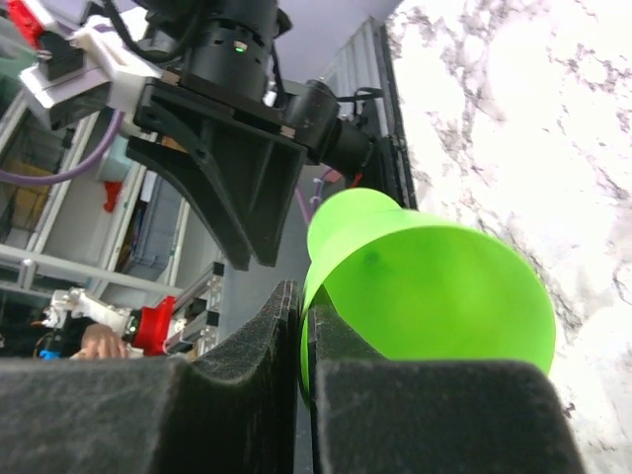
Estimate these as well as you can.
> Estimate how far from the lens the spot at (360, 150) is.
The depth is 20 in.
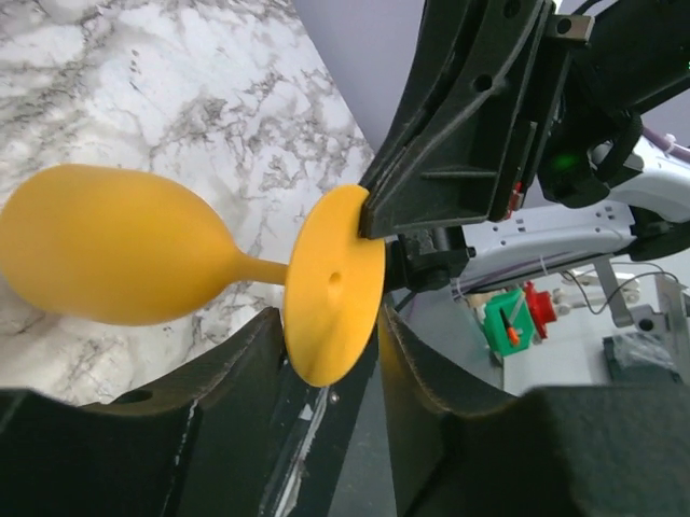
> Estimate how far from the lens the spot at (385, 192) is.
The depth is 6 in.
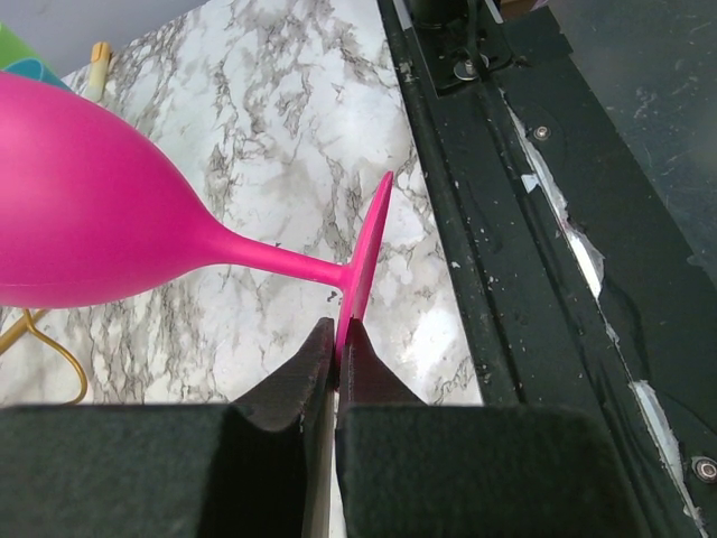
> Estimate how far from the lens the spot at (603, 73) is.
The depth is 14 in.
